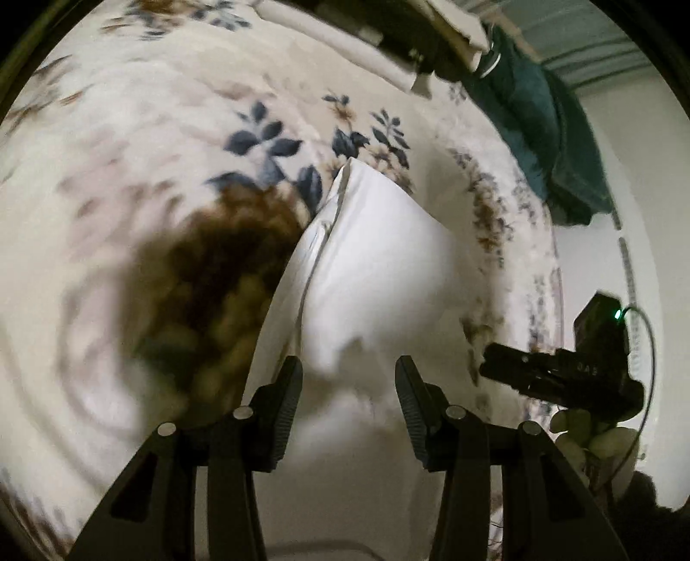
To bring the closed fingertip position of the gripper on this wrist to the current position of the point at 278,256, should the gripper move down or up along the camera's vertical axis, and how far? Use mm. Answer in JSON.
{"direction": "up", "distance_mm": 61}

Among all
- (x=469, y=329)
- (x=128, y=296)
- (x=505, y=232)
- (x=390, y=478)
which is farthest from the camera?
(x=505, y=232)

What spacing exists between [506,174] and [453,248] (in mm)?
420

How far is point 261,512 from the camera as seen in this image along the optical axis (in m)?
0.138

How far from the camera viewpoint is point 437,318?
0.258 meters

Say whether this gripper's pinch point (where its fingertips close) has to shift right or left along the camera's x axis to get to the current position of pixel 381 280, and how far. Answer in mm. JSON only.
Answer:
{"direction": "right", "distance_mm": 29}

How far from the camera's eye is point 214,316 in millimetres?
148

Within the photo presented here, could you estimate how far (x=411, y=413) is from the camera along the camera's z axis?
0.297 feet

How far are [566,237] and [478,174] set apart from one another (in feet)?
2.651

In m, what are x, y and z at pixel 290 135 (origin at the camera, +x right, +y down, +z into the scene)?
(-0.048, -0.138, 0.197)

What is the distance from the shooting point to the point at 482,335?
322mm

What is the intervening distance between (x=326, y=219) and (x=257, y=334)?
9.7 centimetres

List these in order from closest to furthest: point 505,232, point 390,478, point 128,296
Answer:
point 128,296, point 390,478, point 505,232

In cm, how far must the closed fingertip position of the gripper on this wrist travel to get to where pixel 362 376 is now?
7.3

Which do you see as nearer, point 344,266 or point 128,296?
point 128,296

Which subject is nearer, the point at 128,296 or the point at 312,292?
the point at 128,296

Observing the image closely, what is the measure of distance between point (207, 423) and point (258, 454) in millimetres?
99

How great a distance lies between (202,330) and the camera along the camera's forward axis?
0.142 metres

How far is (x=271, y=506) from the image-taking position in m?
0.144

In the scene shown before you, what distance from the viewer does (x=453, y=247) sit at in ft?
0.938

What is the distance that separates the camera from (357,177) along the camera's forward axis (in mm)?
211

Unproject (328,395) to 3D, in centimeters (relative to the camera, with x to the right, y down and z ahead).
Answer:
(-1.3, 7.3, 18.1)

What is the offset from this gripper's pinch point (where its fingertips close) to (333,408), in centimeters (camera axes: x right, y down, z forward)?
(-0.9, 4.9, 5.2)

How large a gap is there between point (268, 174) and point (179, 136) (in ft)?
0.254

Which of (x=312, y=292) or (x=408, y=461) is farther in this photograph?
(x=408, y=461)

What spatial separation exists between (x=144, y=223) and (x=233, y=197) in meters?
0.064

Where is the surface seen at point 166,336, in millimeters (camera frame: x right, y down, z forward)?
(-105, 25, 128)
